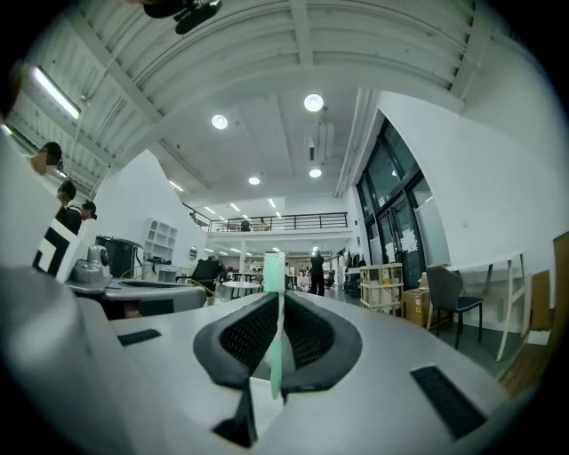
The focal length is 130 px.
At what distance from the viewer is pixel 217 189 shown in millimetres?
7248

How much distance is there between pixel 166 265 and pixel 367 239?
645.0 centimetres

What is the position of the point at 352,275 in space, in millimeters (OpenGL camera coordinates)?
(2253, -1641, -3924)

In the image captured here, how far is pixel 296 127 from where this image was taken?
406.6cm

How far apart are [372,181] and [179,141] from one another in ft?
25.526

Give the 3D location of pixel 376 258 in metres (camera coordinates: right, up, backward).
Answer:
(3.152, -1.135, -3.928)

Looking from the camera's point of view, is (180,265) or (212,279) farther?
(180,265)

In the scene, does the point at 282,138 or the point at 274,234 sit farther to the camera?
the point at 274,234

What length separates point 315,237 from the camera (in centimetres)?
571.3

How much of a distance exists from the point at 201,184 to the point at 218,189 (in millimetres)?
1032

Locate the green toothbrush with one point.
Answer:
(274,266)

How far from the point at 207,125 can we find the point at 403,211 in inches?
261.34

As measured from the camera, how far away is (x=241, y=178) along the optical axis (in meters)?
6.501

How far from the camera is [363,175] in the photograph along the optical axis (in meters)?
4.508

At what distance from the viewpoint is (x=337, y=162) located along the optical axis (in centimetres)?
519.8

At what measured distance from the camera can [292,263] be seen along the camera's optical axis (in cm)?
706.8

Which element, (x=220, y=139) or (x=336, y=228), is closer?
(x=220, y=139)

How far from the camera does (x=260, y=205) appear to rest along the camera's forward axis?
24.871 feet
